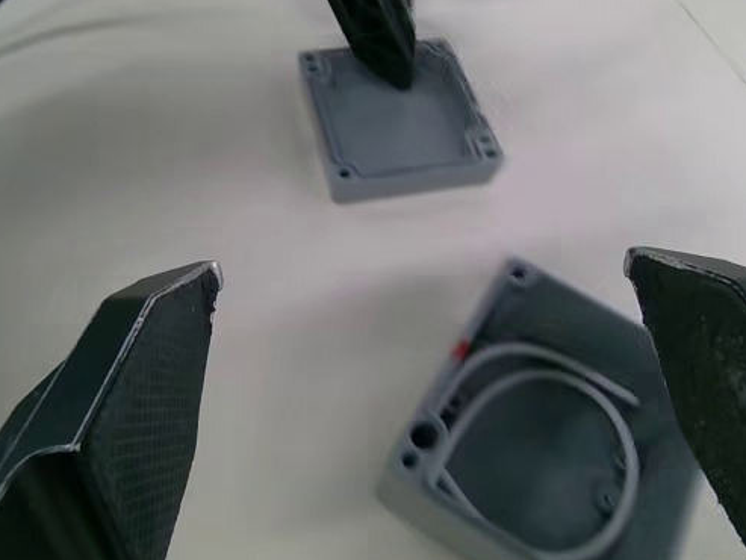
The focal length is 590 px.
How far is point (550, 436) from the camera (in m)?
0.187
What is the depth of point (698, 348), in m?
0.083
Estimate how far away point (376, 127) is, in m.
0.249
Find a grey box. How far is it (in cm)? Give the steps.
Position in the image: (389, 141)
Opposite edges: (316, 129), (478, 105)
Apparent span = sqrt((478 - 316)**2 + (129 - 105)**2) = 164 px
True span ~ 7.0 cm
Distance from the camera = focal length * true span / apparent span = 590 * 7.0 / 164 = 25.2 cm
